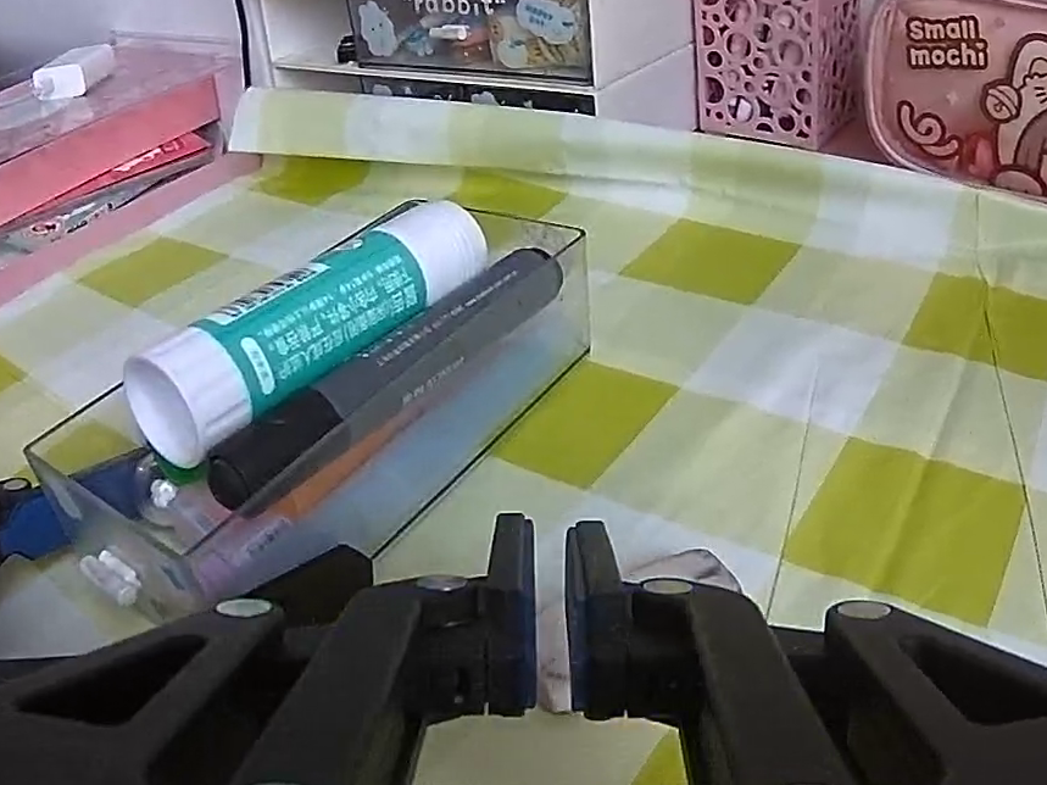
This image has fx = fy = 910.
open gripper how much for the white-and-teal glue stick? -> It's about 27 millimeters across.
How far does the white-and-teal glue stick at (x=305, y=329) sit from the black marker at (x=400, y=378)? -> My estimate is 27 millimeters.
